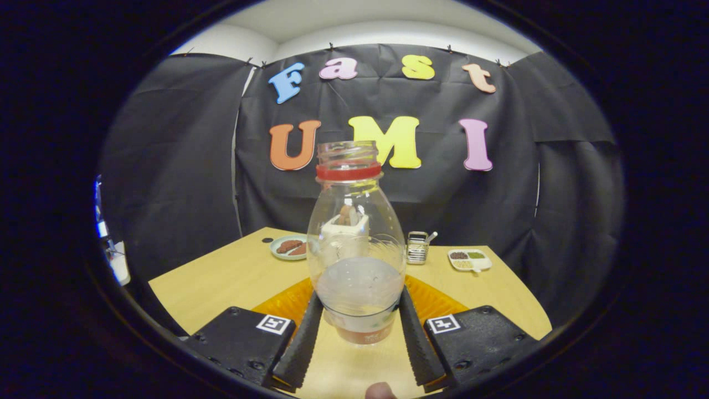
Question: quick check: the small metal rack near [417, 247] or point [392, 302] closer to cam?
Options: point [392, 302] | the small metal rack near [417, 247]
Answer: point [392, 302]

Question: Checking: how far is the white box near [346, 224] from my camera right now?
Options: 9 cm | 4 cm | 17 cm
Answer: 9 cm

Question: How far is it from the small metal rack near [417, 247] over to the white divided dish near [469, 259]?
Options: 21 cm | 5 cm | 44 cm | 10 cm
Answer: 21 cm

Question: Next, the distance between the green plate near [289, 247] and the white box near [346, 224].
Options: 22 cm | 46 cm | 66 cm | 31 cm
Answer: 66 cm

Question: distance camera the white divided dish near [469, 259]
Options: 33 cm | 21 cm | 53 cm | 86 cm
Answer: 53 cm

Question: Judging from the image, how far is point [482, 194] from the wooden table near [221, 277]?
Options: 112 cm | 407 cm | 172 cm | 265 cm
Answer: 112 cm

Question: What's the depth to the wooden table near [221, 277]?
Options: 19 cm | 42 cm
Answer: 42 cm

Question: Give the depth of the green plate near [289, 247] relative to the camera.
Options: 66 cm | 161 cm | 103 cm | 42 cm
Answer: 66 cm

